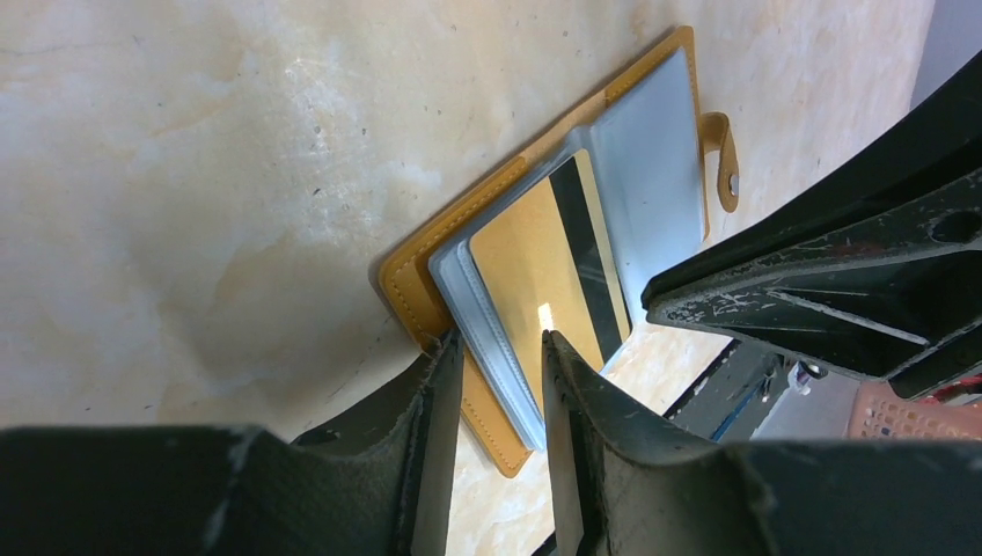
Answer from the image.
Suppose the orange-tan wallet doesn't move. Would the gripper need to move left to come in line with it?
Yes.
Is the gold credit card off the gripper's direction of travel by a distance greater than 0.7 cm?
Yes.
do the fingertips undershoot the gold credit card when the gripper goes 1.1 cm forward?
Yes.
